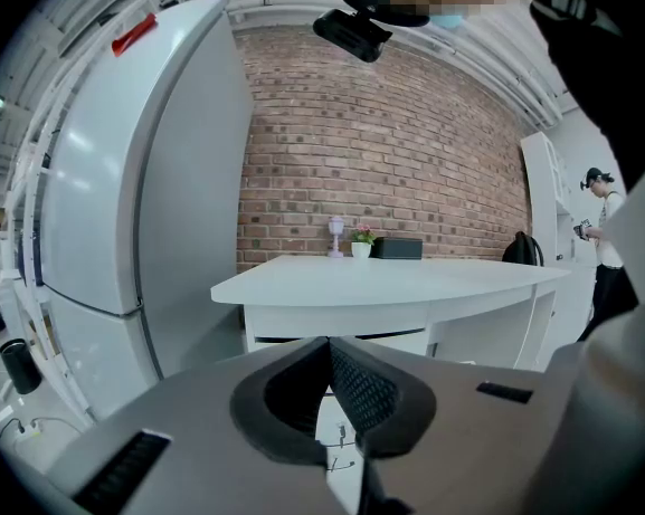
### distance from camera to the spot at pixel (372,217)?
Roughly 83.2 cm

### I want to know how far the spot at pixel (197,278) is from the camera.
Roughly 48.3 cm

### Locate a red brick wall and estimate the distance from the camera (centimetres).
(368,136), 78.8 cm

